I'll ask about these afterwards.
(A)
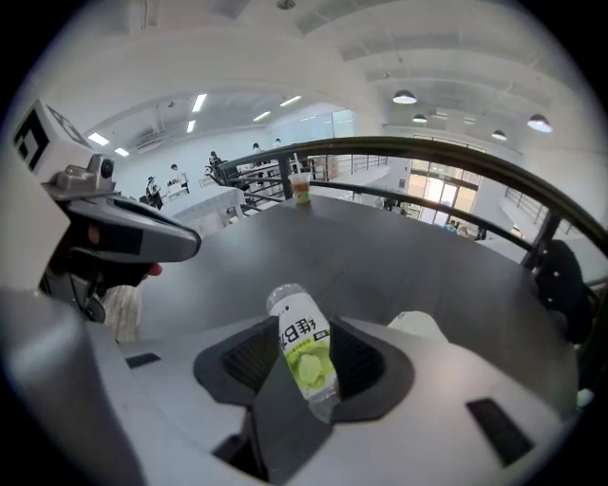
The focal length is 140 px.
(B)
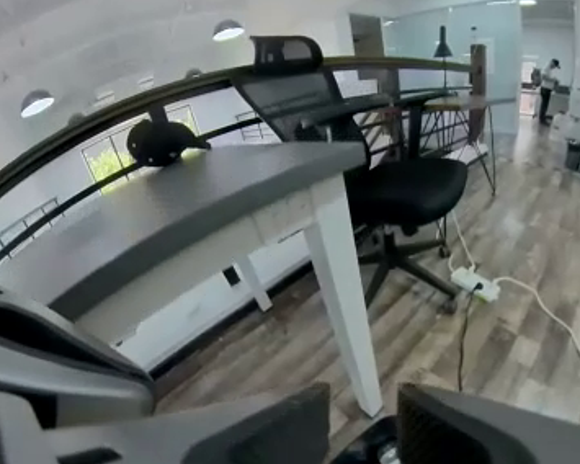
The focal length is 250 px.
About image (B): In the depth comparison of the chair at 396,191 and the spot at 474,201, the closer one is the chair at 396,191.
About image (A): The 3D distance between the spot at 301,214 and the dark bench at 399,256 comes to 13.9 inches.
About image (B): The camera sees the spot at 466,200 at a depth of 59.9 inches.
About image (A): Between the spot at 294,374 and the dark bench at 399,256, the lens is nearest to the spot at 294,374.
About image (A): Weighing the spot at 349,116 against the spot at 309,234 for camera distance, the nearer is the spot at 309,234.
